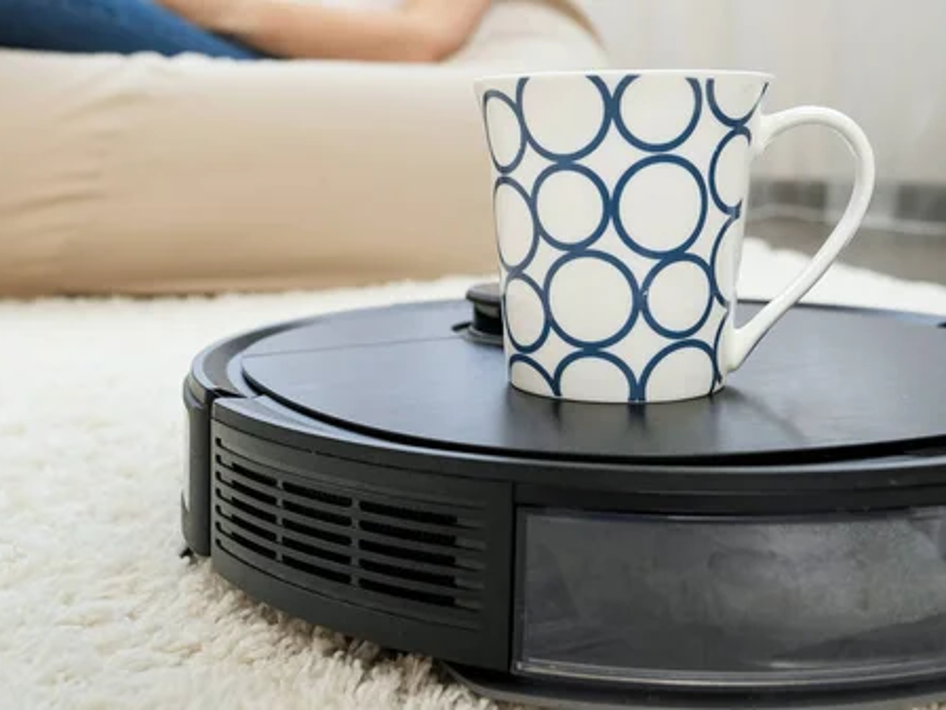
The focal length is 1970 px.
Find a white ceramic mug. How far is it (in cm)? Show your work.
Location: (637, 226)
Opposite edges: (569, 399), (696, 74)
Size in the image = √((696 - 569)² + (399 - 74)²) = 349 px
Real size ≈ 11.4 cm
Distance from the camera = focal length × real size / size in the image = 1970 × 11.4 / 349 = 64.3 cm
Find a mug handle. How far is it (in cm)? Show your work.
Location: (833, 241)
Opposite edges: (734, 369), (845, 116)
Size in the image = √((845 - 734)² + (369 - 116)²) = 276 px
Real size ≈ 9.5 cm
Distance from the camera = focal length × real size / size in the image = 1970 × 9.5 / 276 = 67.8 cm
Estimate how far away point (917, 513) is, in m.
0.570
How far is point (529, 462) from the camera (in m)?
0.577
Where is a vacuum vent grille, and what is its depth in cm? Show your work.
Location: (355, 540)
Opposite edges: (215, 498), (483, 580)
Size in the image = √((483 - 215)² + (580 - 498)²) = 280 px
Real size ≈ 8.5 cm
Distance from the camera = focal length × real size / size in the image = 1970 × 8.5 / 280 = 59.8 cm
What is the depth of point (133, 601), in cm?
67.2
